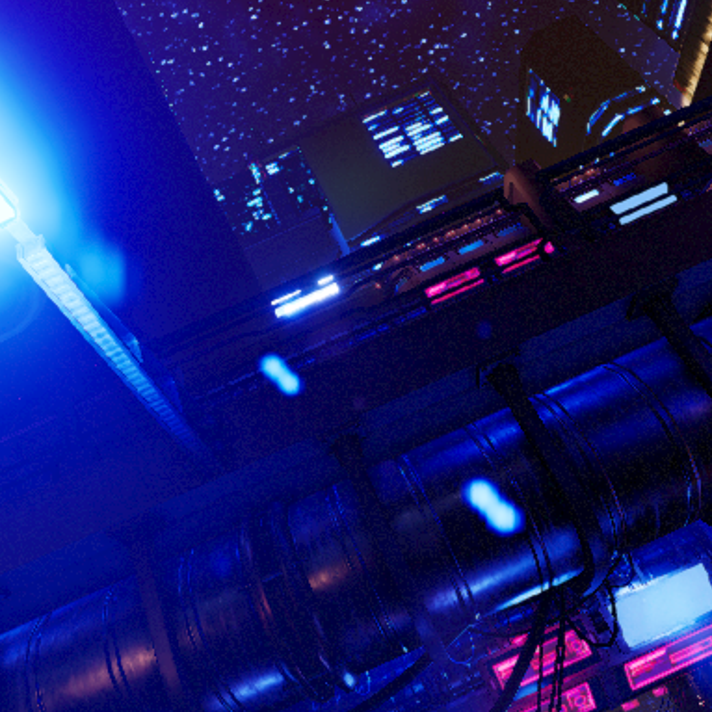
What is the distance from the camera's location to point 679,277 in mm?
5327

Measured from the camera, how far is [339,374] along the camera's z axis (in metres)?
5.36

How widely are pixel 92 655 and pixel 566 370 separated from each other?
514 centimetres

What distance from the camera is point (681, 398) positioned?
4.95 m

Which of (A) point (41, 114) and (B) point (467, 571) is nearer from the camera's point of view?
(B) point (467, 571)

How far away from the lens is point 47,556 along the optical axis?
16.4 ft

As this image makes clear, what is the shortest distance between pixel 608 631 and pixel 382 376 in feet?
54.0

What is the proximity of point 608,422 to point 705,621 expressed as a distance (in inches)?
648

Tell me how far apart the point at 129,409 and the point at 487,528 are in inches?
1969

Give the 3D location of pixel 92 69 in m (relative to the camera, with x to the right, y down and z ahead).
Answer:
(-22.91, -24.45, 56.37)

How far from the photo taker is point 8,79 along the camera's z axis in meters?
54.3

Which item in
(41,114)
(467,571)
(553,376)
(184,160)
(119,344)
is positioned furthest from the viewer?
(184,160)

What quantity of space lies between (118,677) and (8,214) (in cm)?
361

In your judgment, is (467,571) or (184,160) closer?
(467,571)

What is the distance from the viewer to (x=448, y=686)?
17.6 m

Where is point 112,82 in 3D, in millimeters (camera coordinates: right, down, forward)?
(-21803, -24072, 57963)

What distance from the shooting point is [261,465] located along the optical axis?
5144 mm

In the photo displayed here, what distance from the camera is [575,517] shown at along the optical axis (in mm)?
4536

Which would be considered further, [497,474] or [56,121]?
[56,121]

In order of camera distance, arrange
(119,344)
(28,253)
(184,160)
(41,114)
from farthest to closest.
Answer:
(184,160) > (41,114) > (119,344) > (28,253)

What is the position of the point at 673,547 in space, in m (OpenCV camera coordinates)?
(10.37, 6.27, 18.41)

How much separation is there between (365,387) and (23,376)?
183 ft

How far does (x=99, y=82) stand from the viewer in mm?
57355
